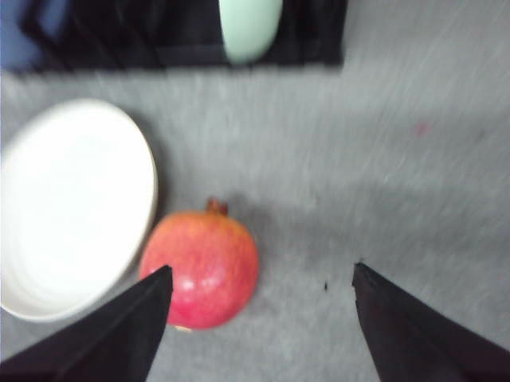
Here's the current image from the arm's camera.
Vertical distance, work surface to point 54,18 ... 1.4 inches
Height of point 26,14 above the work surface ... 2.6 inches
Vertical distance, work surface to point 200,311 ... 2.6 inches
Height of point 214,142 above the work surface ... 0.0 inches
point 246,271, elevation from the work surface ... 1.8 inches
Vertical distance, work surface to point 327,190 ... 0.0 inches
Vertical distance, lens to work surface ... 10.2 inches
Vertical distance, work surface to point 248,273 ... 1.7 inches
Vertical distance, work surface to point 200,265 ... 2.7 inches
